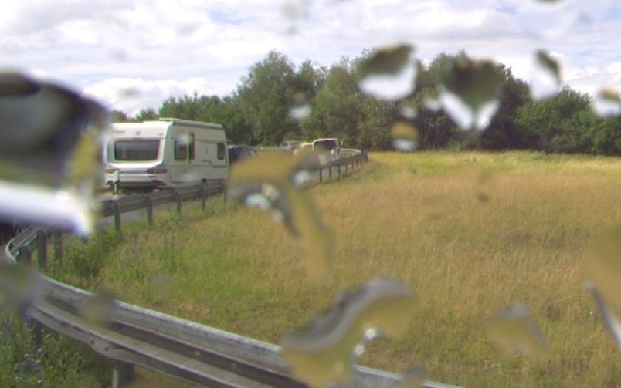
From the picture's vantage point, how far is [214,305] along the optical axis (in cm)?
890

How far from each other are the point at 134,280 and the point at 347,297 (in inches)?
94.9

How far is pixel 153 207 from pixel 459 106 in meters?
62.1

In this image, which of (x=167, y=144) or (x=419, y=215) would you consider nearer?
(x=419, y=215)

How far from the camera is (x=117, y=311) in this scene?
869 centimetres

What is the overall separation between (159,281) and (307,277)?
5.92 ft

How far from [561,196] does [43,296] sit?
22238mm

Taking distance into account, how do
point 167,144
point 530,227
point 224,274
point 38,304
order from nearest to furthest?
point 38,304
point 224,274
point 530,227
point 167,144

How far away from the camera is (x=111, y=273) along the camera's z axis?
37.1 ft

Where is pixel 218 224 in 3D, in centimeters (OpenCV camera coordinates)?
(-206, 69, 1876)

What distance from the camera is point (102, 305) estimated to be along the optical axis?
8.03 meters

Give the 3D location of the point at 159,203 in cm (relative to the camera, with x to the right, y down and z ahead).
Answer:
(-338, 19, 1889)

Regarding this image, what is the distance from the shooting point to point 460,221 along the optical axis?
1852 centimetres

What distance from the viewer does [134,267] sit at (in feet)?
38.4

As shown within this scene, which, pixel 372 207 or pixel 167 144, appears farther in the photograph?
pixel 167 144

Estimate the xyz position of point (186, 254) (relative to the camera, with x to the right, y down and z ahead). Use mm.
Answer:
(-1955, 948, 13327)

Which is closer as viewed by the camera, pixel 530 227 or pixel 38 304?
pixel 38 304

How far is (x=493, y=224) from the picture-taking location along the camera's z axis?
60.9 feet

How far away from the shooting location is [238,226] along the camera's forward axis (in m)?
18.1

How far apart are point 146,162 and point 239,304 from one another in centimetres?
1884

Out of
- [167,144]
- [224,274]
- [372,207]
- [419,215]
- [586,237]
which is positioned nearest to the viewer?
[224,274]

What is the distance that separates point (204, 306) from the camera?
8.92m

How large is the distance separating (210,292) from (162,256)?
2.64 meters
